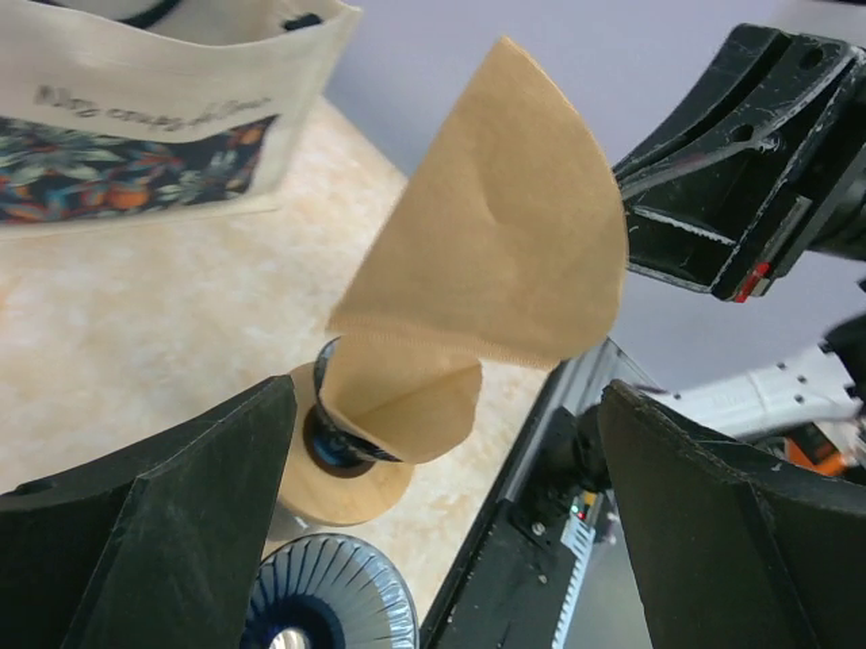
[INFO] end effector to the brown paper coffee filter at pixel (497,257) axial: 0.043 m
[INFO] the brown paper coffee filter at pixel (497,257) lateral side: right
